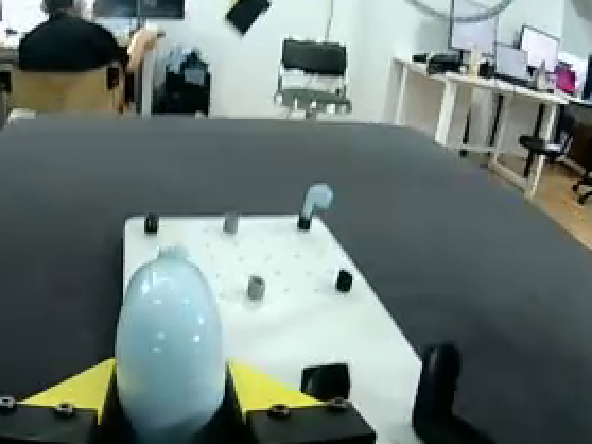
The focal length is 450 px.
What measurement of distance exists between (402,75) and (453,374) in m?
2.926

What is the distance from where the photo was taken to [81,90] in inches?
54.82

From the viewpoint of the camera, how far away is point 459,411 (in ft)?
0.705

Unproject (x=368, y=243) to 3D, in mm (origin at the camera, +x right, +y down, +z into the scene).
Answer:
(61, 18, 373)

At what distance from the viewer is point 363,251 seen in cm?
35.8

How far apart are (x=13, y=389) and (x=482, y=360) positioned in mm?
266

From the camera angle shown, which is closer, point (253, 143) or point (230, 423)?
point (230, 423)

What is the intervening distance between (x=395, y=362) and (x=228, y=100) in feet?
8.821

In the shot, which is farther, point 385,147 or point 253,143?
point 385,147

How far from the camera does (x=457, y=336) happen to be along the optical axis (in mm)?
275

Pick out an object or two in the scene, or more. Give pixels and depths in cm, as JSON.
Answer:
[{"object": "case", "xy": [172, 343], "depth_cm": 8.2}]

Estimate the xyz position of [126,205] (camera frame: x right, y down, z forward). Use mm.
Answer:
(-147, -14, 370)

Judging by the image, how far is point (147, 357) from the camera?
0.081 m

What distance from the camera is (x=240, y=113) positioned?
2.803m

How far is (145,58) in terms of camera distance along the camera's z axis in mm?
2080

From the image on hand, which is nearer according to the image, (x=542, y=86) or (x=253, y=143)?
(x=253, y=143)

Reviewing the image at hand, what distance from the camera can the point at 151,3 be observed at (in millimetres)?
2239

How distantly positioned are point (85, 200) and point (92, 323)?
169 millimetres
